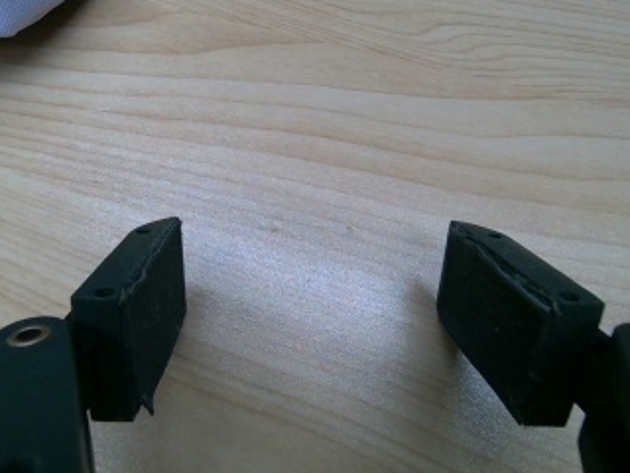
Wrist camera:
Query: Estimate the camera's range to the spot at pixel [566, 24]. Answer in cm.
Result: 16.9 centimetres
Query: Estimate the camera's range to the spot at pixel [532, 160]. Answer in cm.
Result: 13.5 centimetres
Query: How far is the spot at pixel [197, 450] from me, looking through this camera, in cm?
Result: 8.8 centimetres
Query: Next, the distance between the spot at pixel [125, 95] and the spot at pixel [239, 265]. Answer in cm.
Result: 7.3 centimetres
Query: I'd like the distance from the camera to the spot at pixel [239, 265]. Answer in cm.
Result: 11.0 centimetres
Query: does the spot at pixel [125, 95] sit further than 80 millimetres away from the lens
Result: Yes
